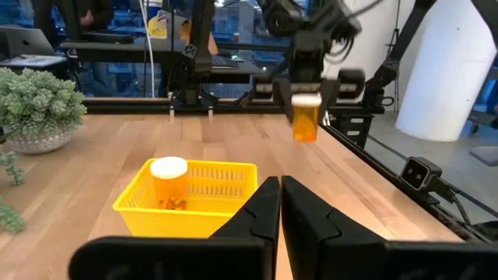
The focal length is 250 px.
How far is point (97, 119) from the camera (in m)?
0.633
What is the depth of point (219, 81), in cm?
110.4
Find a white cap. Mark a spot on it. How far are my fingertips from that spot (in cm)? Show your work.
Where the fingertips would meet: at (274, 186), depth ~ 11.0 cm
White cap: at (306, 99), depth ~ 38.5 cm
Ahead = object depth - fingertip depth = 38.5 - 11.0 = 27.5 cm
Right of the fingertips ~ 7.3 cm
Down from the fingertips ~ -8.5 cm
Total distance = sqrt(ahead**2 + right**2 + down**2) = sqrt(27.5**2 + 7.3**2 + (-8.5)**2) = 29.7 cm
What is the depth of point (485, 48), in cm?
201.0
